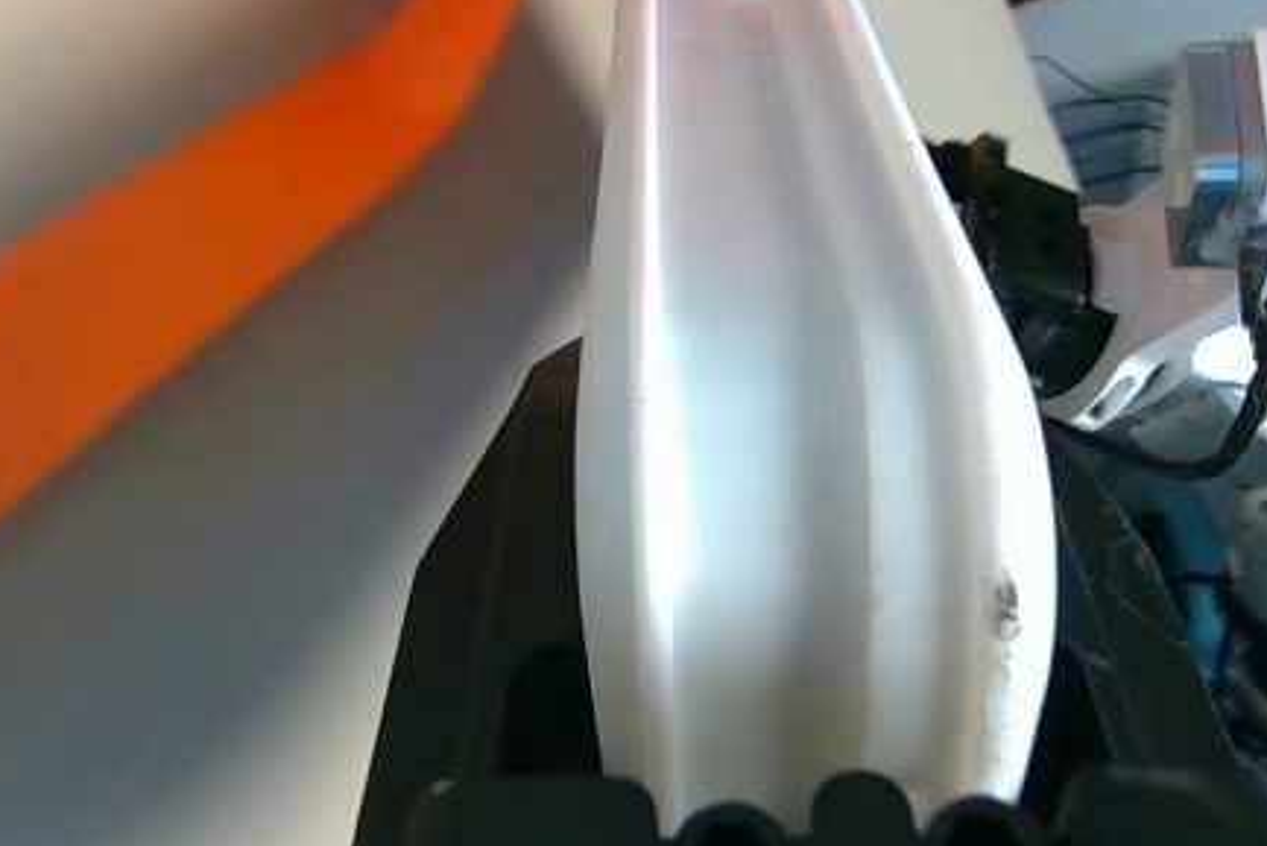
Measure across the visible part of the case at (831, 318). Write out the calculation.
Real size: about 3.1 cm
Endpoints: (587, 324), (1002, 315)
Apparent size = sqrt((1002 - 587)^2 + (324 - 315)^2) = 415 px
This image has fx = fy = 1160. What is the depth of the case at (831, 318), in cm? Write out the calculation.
Distance = focal length * real size / apparent size = 1160 * 3.1 / 415 = 8.7 cm
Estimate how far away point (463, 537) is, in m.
0.09
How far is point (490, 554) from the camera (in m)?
0.09
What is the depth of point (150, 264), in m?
0.16
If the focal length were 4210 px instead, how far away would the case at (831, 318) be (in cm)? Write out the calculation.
Distance = focal length * real size / apparent size = 4210 * 3.1 / 415 = 31.4 cm
